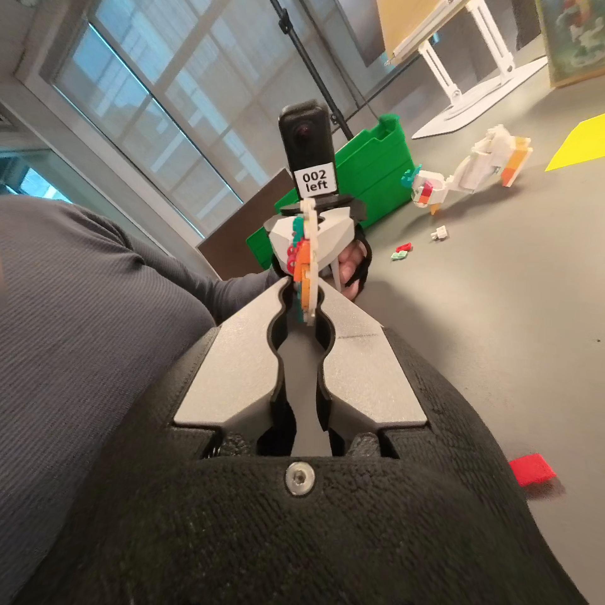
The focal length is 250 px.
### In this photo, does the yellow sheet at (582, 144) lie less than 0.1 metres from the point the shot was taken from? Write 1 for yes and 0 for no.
0

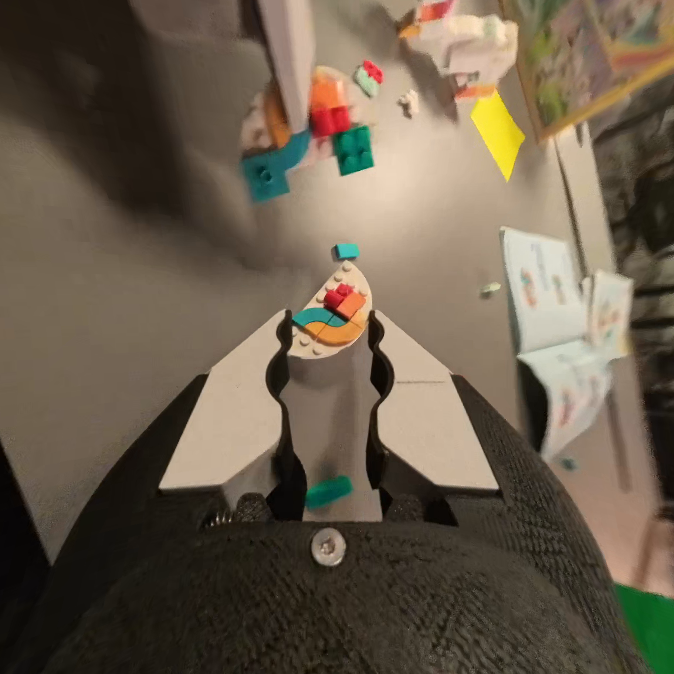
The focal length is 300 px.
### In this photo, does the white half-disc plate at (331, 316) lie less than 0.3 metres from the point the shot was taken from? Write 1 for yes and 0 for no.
1

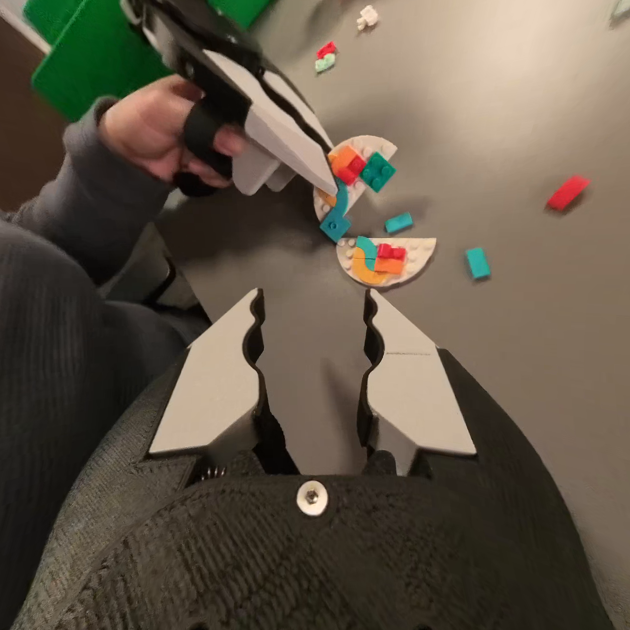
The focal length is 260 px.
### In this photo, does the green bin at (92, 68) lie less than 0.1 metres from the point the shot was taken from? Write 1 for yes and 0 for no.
0

